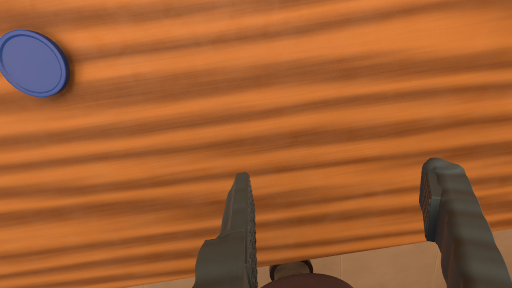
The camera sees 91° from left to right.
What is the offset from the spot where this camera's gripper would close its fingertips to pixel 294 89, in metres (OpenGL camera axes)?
(0.057, 0.114, -0.157)

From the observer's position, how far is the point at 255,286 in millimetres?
124

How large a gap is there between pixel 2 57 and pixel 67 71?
2.88 inches

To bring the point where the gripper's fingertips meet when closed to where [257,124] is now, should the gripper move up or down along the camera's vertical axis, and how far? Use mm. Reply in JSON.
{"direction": "up", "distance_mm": 66}

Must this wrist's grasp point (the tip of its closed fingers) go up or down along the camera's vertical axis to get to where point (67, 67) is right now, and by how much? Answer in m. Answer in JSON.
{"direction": "up", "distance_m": 0.134}

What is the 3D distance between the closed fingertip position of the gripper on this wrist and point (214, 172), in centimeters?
21.1

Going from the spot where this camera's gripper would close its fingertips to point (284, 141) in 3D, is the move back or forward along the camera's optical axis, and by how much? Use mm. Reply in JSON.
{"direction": "forward", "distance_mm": 187}

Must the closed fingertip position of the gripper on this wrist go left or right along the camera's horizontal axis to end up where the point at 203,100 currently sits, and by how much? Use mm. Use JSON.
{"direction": "left", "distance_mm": 71}

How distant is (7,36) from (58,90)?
75 millimetres

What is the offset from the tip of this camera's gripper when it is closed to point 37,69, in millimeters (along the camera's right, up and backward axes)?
(-271, 131, -117)

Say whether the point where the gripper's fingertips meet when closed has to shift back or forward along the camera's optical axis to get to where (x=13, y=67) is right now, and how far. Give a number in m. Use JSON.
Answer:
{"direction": "forward", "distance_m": 0.115}

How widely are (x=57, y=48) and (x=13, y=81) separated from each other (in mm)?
74

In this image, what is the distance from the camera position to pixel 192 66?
0.34 metres

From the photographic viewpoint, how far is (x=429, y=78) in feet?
1.19

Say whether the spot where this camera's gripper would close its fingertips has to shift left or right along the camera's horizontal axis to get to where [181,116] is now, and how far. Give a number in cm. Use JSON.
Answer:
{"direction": "left", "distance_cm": 10.4}

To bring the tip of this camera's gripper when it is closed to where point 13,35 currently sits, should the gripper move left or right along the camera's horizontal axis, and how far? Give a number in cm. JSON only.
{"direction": "left", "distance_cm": 28.5}

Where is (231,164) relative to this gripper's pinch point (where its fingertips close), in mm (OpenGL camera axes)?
(-36, 5, -197)

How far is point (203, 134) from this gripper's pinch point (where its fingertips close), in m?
0.20

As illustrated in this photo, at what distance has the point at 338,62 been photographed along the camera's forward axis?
34.7 centimetres

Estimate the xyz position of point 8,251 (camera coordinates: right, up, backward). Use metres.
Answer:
(-0.428, -0.186, -0.438)
